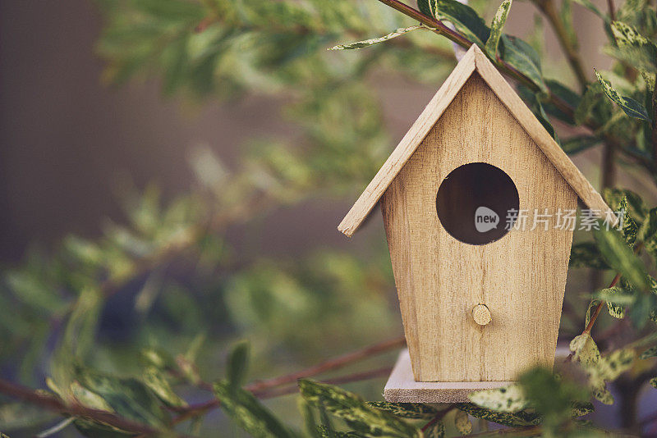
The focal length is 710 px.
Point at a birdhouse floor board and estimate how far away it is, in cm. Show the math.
Pixel: (433, 390)
Endpoints: (383, 390), (566, 355)
Apparent size = √((566 - 383)² + (390 - 355)²) = 186 px
Real size ≈ 7.4 cm
Distance = focal length × real size / apparent size = 710 × 7.4 / 186 = 28.2 cm
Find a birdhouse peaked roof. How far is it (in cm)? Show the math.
Pixel: (436, 113)
Endpoints: (342, 219), (542, 125)
Apparent size = √((542 - 342)² + (219 - 125)²) = 221 px
Real size ≈ 8.4 cm
Distance = focal length × real size / apparent size = 710 × 8.4 / 221 = 27.0 cm
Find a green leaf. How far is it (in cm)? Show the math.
Pixel: (77, 335)
Endpoints: (57, 384), (95, 289)
Apparent size = √((95 - 57)² + (384 - 289)²) = 102 px
Real size ≈ 5.3 cm
Distance = focal length × real size / apparent size = 710 × 5.3 / 102 = 36.9 cm
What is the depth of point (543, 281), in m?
0.289
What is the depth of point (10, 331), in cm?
41.1
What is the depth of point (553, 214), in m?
0.285
